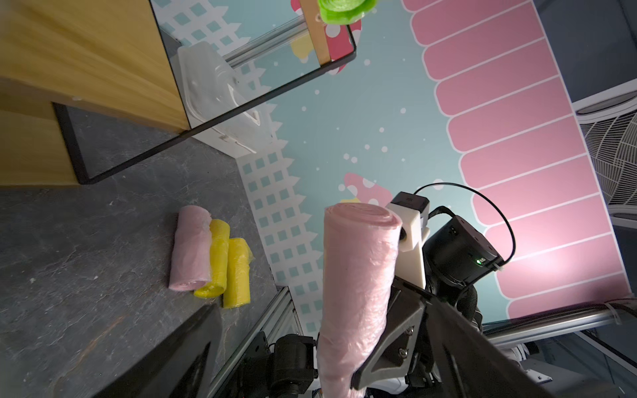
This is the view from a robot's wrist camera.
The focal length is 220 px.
Q: If the arm adds an item to the right end of the row formed by the pink roll at (361, 232) and the yellow roll at (213, 289), which one does it go next to, the pink roll at (361, 232) or the yellow roll at (213, 289)?
A: the pink roll
Q: If a depth image from this camera shows near things brighter, would the yellow roll at (213, 289) appear darker than the pink roll at (361, 232)?
A: yes
Q: Is pulling the pink roll at (361, 232) to the left in the photo a way to move it away from the yellow roll at (213, 289)?
A: no
Q: Compared with the pink roll at (361, 232), does the yellow roll at (213, 289) need the focus ring turned more toward infinity?
A: yes
